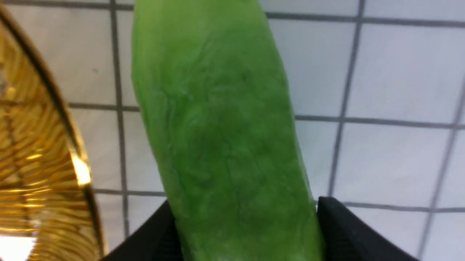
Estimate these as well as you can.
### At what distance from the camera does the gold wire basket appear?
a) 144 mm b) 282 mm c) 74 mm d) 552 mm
a) 144 mm

